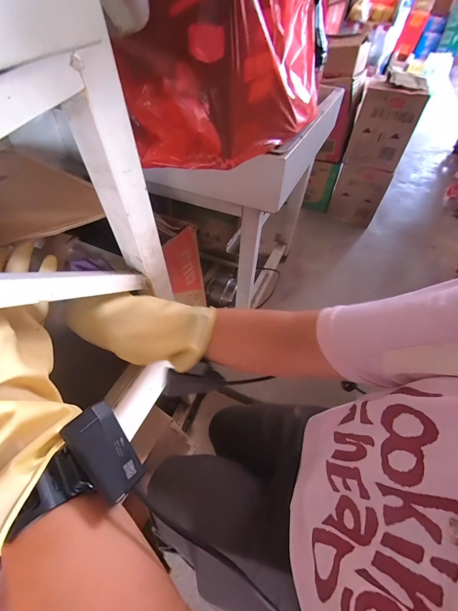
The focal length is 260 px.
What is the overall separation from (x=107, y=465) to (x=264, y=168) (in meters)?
0.444

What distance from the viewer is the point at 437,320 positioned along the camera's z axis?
0.648 feet

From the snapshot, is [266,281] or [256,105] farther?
[266,281]

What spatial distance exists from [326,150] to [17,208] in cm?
125.7

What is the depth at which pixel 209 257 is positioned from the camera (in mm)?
1111

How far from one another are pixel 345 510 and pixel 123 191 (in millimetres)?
374

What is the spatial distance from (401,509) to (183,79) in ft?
1.558

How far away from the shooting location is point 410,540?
18.3cm

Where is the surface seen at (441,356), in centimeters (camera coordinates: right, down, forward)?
(16.0, 3.9, 19.4)

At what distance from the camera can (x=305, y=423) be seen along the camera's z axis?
0.500 meters

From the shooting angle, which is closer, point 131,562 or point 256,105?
point 131,562

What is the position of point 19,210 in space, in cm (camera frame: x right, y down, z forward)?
(-24.1, -10.9, 29.5)

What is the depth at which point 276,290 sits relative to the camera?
3.500 feet

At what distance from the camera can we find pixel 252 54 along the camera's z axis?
29.7 centimetres

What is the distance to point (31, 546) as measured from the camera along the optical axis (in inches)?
6.37

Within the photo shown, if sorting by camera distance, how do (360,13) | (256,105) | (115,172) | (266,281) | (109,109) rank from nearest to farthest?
(109,109) < (115,172) < (256,105) < (266,281) < (360,13)

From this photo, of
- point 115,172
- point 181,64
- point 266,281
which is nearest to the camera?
point 115,172

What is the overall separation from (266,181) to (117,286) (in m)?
0.310

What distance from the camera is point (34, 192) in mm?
333

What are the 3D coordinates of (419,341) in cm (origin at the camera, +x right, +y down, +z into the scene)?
(14.8, 2.8, 19.9)

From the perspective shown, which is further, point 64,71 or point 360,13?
point 360,13

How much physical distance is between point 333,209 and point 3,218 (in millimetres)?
1365

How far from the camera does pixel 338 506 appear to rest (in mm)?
246
